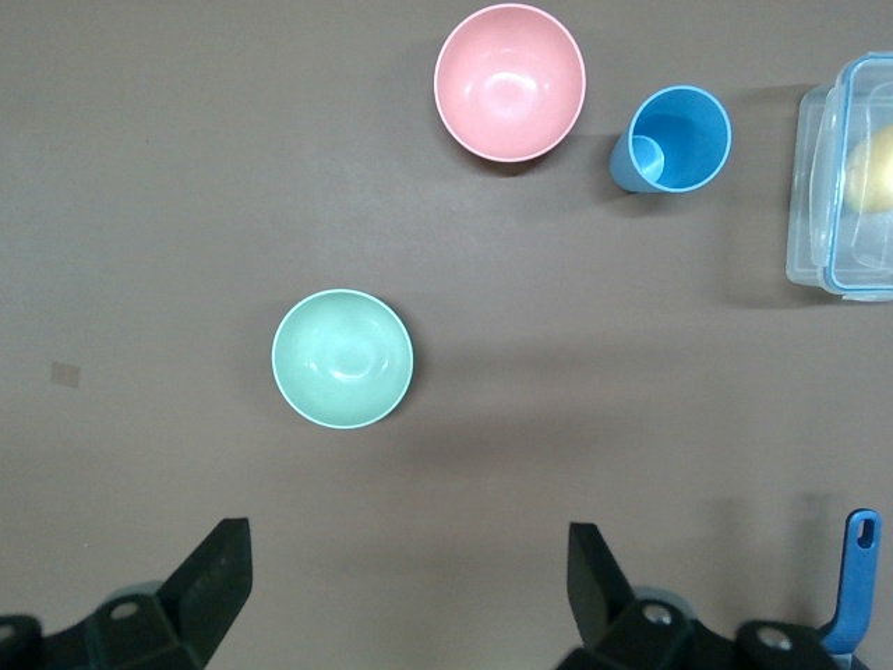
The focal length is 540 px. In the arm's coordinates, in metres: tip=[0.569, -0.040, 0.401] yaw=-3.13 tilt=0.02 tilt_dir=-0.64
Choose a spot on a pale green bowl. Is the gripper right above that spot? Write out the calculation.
Pale green bowl: at (342, 359)
Going straight down, the gripper lands at: (443, 354)
Offset right in the image ≈ -0.104 m
Offset up in the image ≈ -0.003 m
Image right, in the arm's axes = (cos(yaw), sin(yaw)) = (cos(-3.13), sin(-3.13)) = (-1.000, -0.012)
Image up, in the arm's axes = (-sin(yaw), cos(yaw)) = (0.012, -1.000)
Move = offset right · image right + offset up · image up = -0.104 · (-1.000, -0.012) + (-0.003) · (0.012, -1.000) = (0.104, 0.004) m
Goal = tip + move = (0.569, -0.040) + (0.104, 0.004) = (0.673, -0.036) m
Distance to move = √(0.104² + 0.004²) = 0.104 m
Lined up (within 0.02 m)? 0.104 ≥ 0.02, so no
